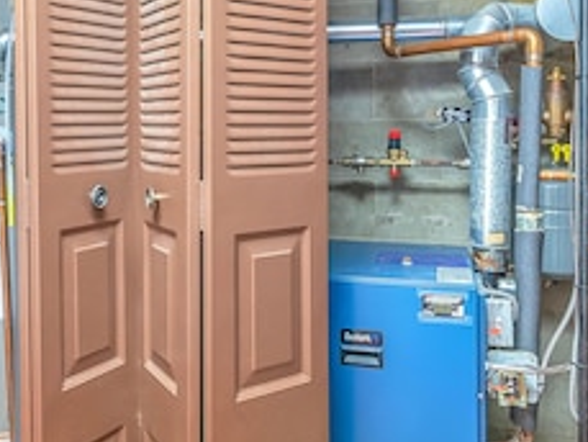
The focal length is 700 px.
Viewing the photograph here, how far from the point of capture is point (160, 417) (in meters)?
1.67

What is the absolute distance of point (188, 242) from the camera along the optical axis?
149 cm

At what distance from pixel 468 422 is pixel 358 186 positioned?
37.9 inches

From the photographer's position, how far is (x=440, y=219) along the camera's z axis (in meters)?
2.60

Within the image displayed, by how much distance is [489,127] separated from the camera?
208cm

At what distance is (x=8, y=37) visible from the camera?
2.15m

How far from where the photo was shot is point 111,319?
1.71 meters

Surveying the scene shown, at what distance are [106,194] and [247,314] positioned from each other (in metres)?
0.44

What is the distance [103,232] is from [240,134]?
44 cm

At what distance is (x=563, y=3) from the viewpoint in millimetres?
2091

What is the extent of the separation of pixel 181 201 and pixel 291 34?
443 millimetres

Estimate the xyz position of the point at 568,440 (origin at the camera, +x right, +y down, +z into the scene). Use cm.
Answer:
(95, 75, 265)

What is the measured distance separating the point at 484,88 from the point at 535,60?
18 centimetres

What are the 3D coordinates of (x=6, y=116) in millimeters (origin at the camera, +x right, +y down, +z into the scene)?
(-898, -328, 2099)

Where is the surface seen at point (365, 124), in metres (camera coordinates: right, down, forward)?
(0.26, -0.37, 2.60)

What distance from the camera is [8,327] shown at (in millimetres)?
2193

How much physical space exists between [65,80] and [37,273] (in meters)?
0.42

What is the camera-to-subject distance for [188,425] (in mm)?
1539
